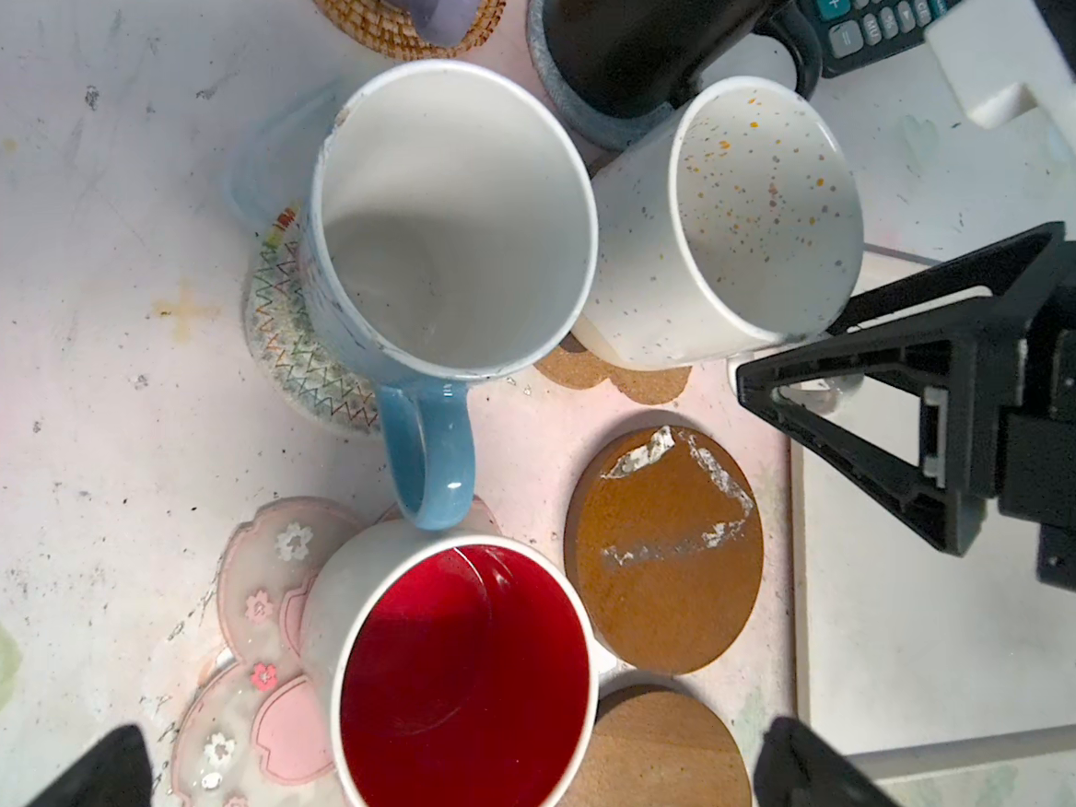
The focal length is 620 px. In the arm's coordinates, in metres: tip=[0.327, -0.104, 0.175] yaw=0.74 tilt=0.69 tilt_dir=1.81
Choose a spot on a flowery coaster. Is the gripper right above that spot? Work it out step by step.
Flowery coaster: pixel (250, 685)
Spot straight below the gripper: (331, 619)
Error right in the image ≈ -0.015 m
Error up in the image ≈ -0.036 m
Image right, in the arm's axes = (cos(yaw), sin(yaw)) = (cos(0.74), sin(0.74)) = (0.738, 0.674)
Image up, in the arm's axes = (-sin(yaw), cos(yaw)) = (-0.674, 0.738)
Move = error right · image right + error up · image up = -0.015 · (0.738, 0.674) + (-0.036) · (-0.674, 0.738) = (0.013, -0.037) m
Goal = tip + move = (0.327, -0.104) + (0.013, -0.037) = (0.340, -0.141) m
Distance to move = √(0.013² + (-0.037)²) = 0.039 m
Lined up (within 0.02 m)? 0.039 ≥ 0.02, so no
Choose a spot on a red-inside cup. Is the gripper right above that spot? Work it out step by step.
Red-inside cup: pixel (457, 695)
Spot straight below the gripper: (331, 619)
Error right in the image ≈ 0.063 m
Error up in the image ≈ -0.045 m
Image right, in the arm's axes = (cos(yaw), sin(yaw)) = (cos(0.74), sin(0.74)) = (0.738, 0.674)
Image up, in the arm's axes = (-sin(yaw), cos(yaw)) = (-0.674, 0.738)
Move = error right · image right + error up · image up = 0.063 · (0.738, 0.674) + (-0.045) · (-0.674, 0.738) = (0.077, 0.009) m
Goal = tip + move = (0.327, -0.104) + (0.077, 0.009) = (0.404, -0.095) m
Distance to move = √(0.077² + 0.009²) = 0.078 m
Lined up (within 0.02 m)? 0.078 ≥ 0.02, so no
